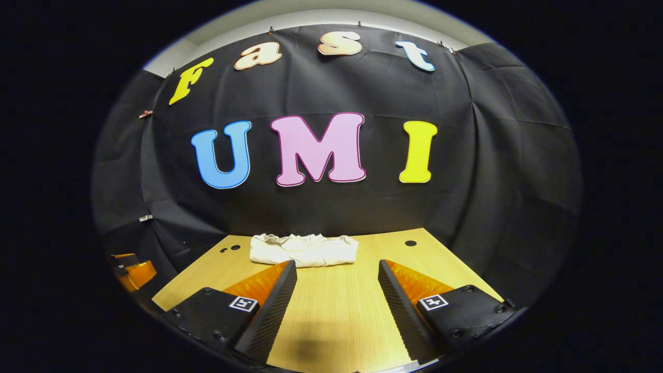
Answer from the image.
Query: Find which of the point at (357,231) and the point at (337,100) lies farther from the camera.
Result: The point at (357,231).
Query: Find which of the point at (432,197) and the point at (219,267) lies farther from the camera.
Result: The point at (432,197).
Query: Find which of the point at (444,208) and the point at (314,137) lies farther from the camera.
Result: The point at (444,208).
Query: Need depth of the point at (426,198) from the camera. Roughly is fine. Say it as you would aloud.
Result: Seventy-four centimetres.
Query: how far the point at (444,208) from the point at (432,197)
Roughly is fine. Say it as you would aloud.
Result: Fourteen centimetres.
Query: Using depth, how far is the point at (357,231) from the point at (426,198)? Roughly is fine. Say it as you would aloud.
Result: Forty centimetres.
